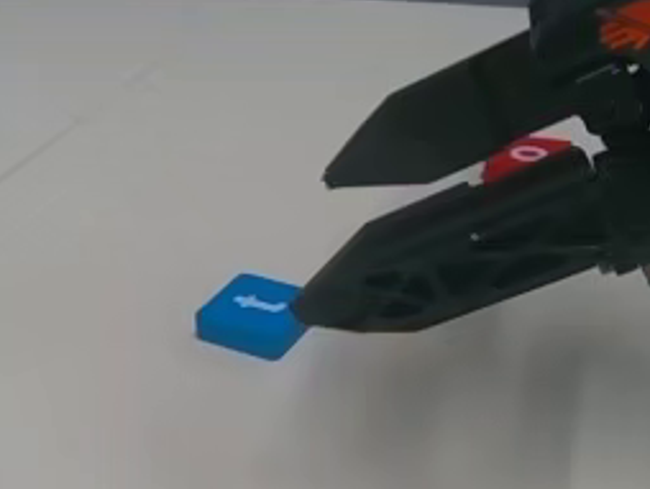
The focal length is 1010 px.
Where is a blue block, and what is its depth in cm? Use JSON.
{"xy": [252, 321], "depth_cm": 32.1}
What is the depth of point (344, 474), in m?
0.269
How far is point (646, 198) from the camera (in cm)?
21.2
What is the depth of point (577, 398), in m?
0.289
